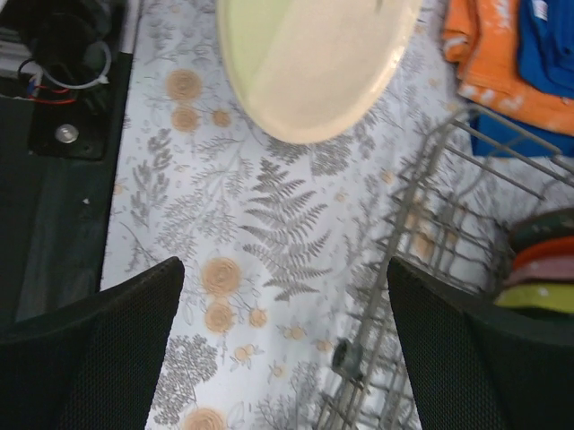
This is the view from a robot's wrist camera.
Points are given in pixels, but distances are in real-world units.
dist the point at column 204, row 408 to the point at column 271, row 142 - 28.3 cm.
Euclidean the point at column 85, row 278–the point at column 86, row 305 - 28.5 cm.
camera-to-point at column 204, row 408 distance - 33.8 cm.
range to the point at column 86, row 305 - 9.2 cm.
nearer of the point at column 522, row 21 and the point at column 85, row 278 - The point at column 85, row 278.
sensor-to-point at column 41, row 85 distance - 35.5 cm.
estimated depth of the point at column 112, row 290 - 10.4 cm.
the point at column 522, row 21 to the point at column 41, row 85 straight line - 54.6 cm.
